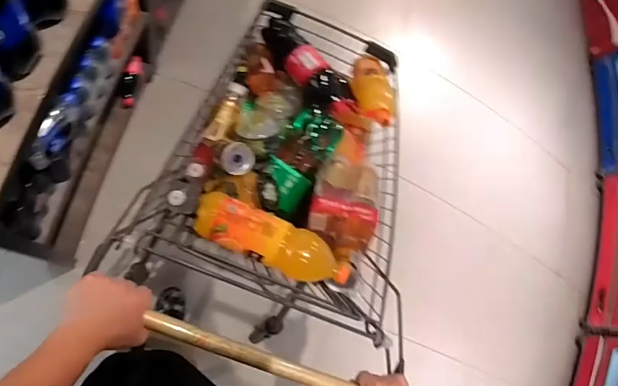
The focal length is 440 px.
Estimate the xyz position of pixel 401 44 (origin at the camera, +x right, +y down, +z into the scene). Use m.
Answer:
(0.537, -0.792, 2.259)

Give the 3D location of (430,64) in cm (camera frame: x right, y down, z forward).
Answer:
(70.3, -70.5, 231.7)

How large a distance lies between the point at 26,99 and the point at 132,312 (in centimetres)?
42.8

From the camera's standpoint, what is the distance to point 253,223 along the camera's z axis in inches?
29.40

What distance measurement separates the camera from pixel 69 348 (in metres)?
0.443

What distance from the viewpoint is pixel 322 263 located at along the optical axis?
0.770 meters

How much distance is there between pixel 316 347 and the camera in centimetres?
165.5

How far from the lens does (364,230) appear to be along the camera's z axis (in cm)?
84.7

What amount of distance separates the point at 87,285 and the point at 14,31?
16.45 inches

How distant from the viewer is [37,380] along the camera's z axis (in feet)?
1.307

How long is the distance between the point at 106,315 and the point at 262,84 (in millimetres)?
665

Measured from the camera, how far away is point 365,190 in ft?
2.854

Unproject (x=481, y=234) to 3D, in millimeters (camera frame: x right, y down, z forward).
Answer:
(1221, 233, 2915)

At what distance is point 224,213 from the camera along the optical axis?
74.2cm

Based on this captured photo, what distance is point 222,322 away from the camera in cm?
148.8
